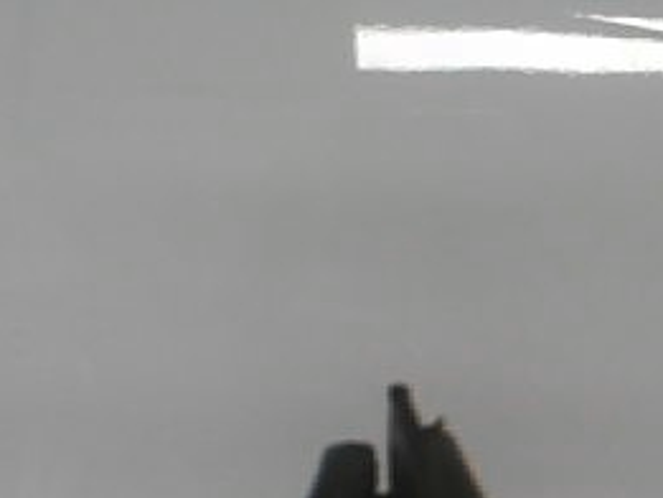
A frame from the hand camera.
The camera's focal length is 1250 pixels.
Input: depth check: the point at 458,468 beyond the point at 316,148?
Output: no
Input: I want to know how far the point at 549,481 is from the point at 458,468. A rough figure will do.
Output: ~30 cm
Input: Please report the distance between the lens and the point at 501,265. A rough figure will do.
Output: ~39 cm
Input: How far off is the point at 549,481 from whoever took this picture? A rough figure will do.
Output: ~39 cm
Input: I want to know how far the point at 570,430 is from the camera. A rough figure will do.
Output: ~39 cm
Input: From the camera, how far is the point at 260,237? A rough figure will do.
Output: ~39 cm
